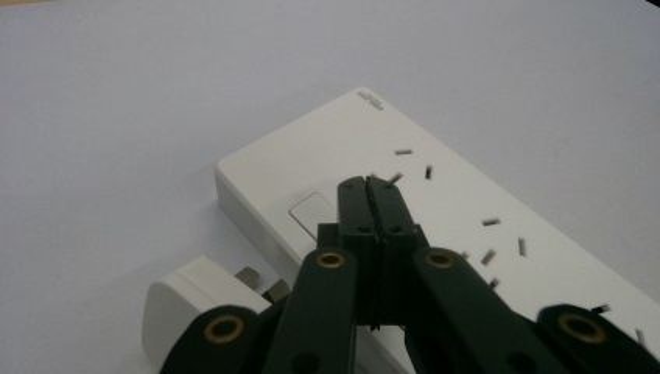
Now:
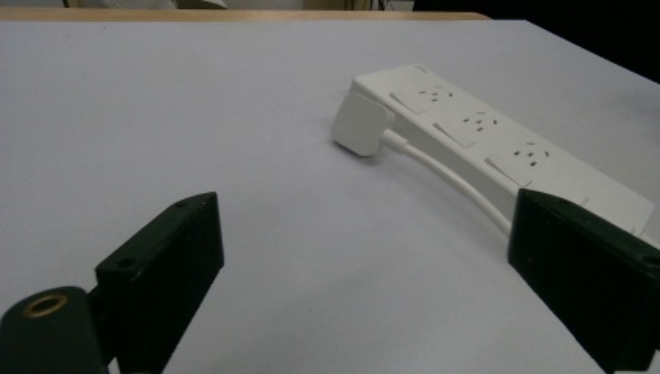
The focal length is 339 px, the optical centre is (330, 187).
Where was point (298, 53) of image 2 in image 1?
[147, 69]
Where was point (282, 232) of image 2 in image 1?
out of view
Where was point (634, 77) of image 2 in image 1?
out of view
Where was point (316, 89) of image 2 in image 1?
[161, 167]
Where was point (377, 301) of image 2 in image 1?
out of view
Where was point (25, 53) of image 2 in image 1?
out of view
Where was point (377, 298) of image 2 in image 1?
out of view
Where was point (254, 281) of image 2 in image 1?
out of view
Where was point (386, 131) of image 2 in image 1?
out of view
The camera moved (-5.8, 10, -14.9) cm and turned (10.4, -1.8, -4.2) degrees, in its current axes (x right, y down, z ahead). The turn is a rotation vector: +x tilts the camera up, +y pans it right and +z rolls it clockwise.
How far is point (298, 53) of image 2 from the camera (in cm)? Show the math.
Match in image 1: (147, 69)
Lens distortion: small
Without the rotation = (147, 69) rotated by (-10.4, 1.8, 4.2) degrees = (175, 124)
Parallax in x = 175 - 298 = -123 px
Pixels from centre = 175 - 330 = -155 px
Depth = (focal length · move right - pixels from centre · move ahead) / parallax = (339 · (-5.8) - (-155) · (-14.9)) / (-123) = (-1966.2 - 2309.5) / (-123) = -4275.7 / (-123) = 34.8 cm
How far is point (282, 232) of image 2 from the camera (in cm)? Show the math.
Match in image 1: out of view, so can't triangulate
Depth by eye ≈ 18.0 cm
